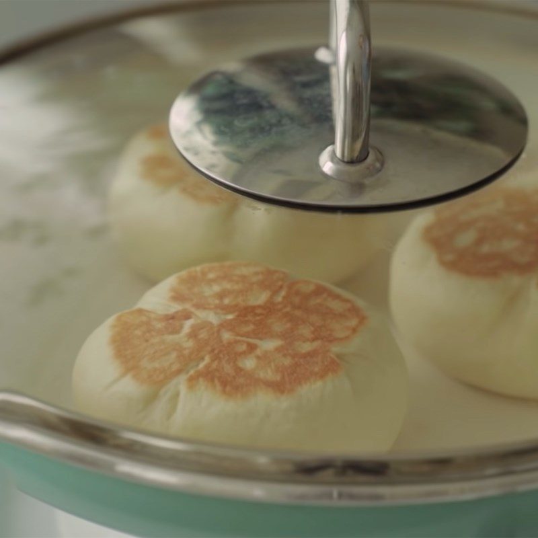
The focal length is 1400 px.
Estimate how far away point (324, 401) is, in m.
0.295
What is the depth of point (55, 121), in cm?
38.6
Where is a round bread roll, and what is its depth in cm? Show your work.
Position in the image: (247, 364)
Opposite edges: (81, 350), (406, 377)
Size in the image = √((406 − 81)² + (377 − 350)²) = 326 px
Physical size ≈ 7.1 cm
Depth = focal length × physical size ÷ size in the image = 1400 × 7.1 ÷ 326 = 30.5 cm
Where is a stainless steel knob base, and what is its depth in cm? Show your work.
Position in the image: (296, 126)
Opposite edges: (172, 129), (524, 132)
Size in the image = √((524 − 172)² + (132 − 129)²) = 352 px
Physical size ≈ 8.7 cm
Depth = focal length × physical size ÷ size in the image = 1400 × 8.7 ÷ 352 = 34.6 cm
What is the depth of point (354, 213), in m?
0.318
